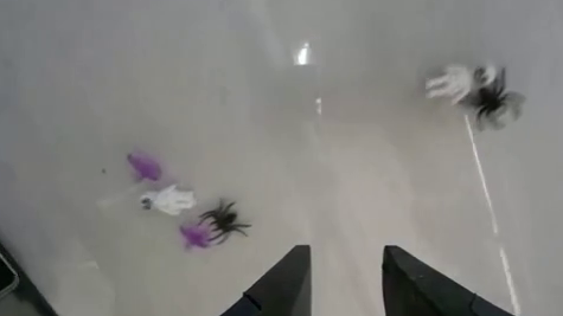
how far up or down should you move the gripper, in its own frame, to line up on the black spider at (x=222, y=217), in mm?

43 millimetres down

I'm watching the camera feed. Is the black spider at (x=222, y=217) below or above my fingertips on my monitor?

above

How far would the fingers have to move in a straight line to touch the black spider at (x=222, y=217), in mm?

168 millimetres

